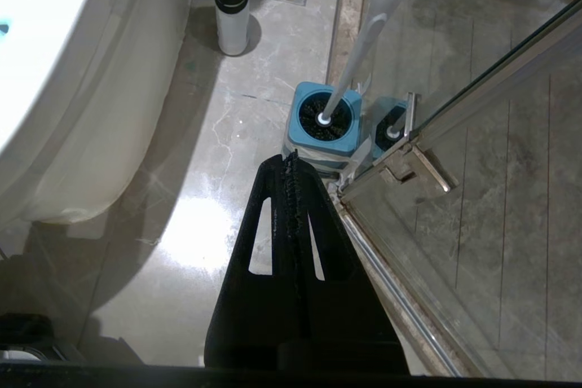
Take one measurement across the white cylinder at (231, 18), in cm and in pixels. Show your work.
Actual size: about 5.7 cm
Opposite edges: (216, 18), (248, 18)
Size in pixels = 248 - 216 = 32 px
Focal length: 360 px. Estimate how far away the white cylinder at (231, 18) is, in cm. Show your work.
Depth = focal length * actual size / size in pixels = 360 * 5.7 / 32 = 64.1 cm
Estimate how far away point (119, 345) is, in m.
0.61
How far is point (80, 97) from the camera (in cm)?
34.7
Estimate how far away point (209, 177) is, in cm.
68.4
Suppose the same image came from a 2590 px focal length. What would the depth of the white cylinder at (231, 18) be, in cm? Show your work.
Depth = focal length * actual size / size in pixels = 2590 * 5.7 / 32 = 461.3 cm
